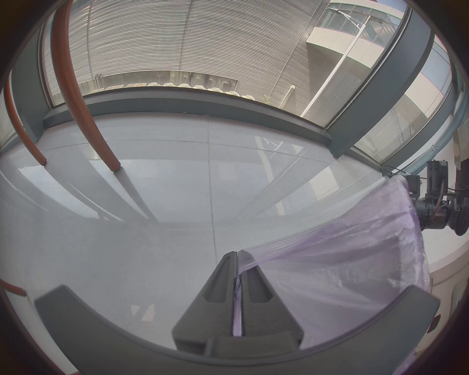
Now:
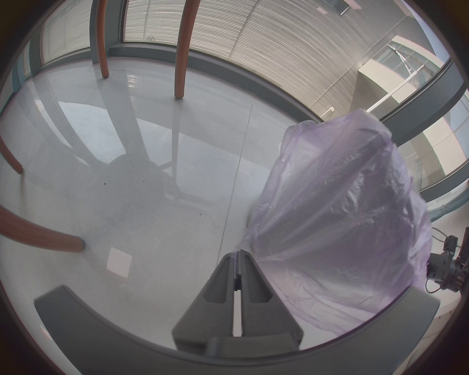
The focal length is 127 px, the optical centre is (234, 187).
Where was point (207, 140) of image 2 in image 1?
[167, 219]
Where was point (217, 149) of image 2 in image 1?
[183, 227]
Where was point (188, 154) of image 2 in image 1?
[153, 250]
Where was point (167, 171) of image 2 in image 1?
[142, 280]
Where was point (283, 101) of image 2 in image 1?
[244, 112]
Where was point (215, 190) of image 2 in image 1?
[199, 281]
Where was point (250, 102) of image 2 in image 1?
[205, 130]
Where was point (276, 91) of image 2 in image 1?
[232, 102]
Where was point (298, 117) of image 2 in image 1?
[267, 123]
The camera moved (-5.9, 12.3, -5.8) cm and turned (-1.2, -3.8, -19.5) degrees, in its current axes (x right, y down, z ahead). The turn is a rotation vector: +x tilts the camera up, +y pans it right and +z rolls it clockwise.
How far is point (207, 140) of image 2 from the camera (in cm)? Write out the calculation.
Same point in image 1: (167, 219)
Lens distortion: too large to triangulate
Estimated depth ≈ 28.2 cm
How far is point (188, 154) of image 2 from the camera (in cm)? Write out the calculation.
Same point in image 1: (153, 250)
Lens distortion: too large to triangulate
Estimated depth ≈ 25.1 cm
